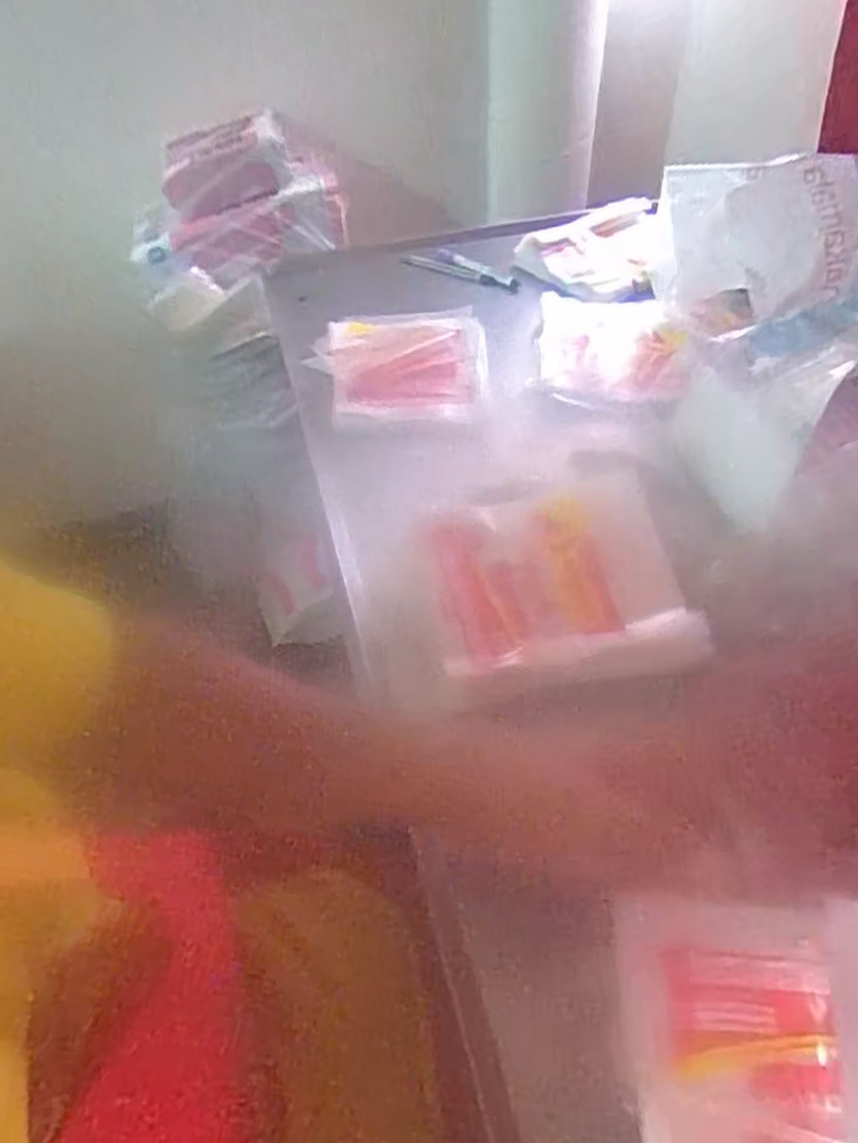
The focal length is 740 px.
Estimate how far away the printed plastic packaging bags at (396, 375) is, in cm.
75.1
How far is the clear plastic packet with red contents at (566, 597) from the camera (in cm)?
53.8
